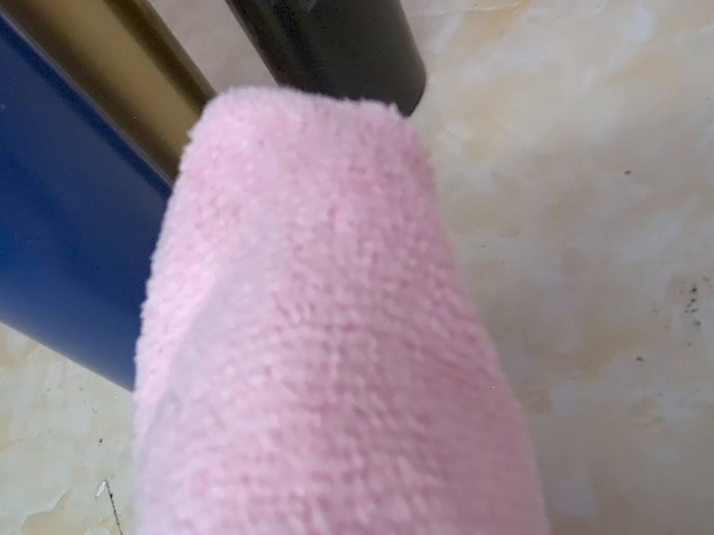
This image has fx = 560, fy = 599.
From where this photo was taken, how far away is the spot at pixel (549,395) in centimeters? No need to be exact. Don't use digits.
twenty centimetres
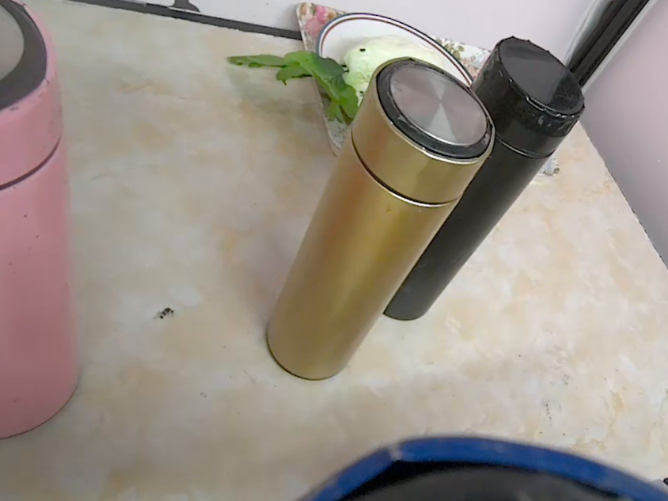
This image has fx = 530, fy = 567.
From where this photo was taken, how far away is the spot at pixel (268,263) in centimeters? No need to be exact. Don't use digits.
forty-four centimetres
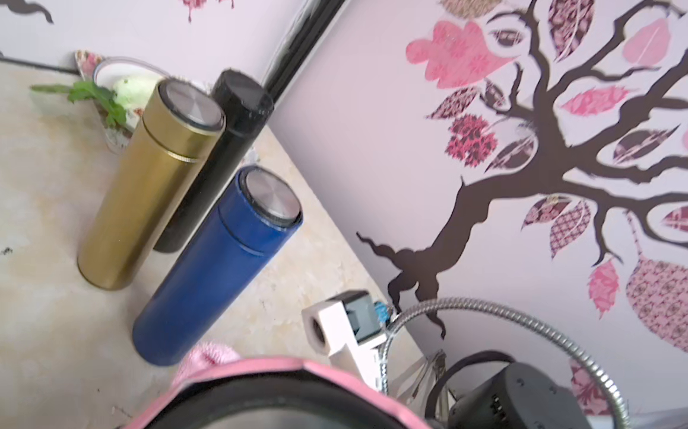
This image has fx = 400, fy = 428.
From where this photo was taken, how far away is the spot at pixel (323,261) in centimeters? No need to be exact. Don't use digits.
seventy-one centimetres
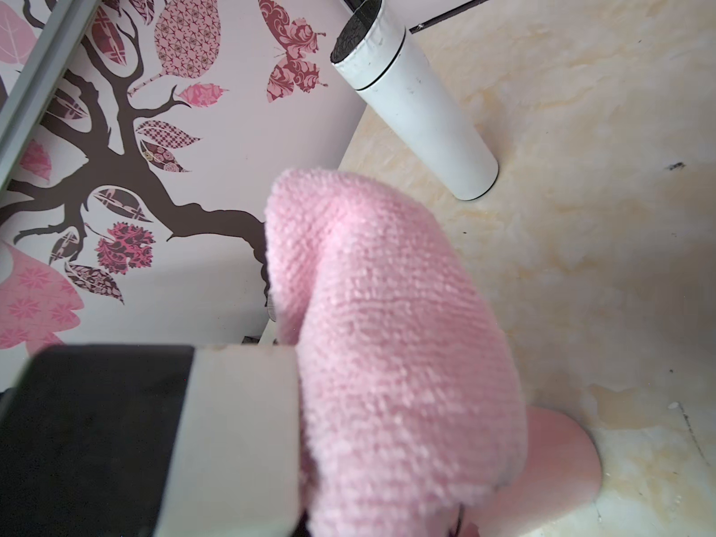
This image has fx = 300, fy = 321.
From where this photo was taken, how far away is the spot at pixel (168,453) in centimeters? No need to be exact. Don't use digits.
five centimetres
